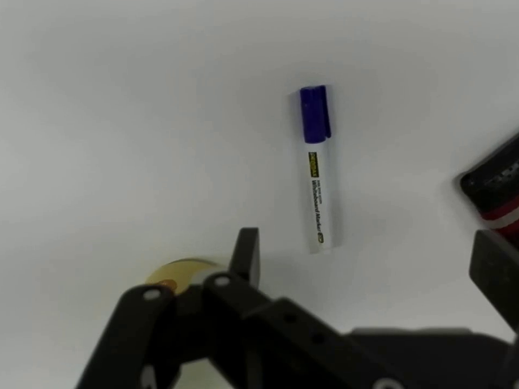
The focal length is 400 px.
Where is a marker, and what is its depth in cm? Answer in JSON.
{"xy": [314, 98], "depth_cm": 27.1}
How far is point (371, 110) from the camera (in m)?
0.29
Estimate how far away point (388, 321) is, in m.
0.37
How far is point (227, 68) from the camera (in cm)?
27.0
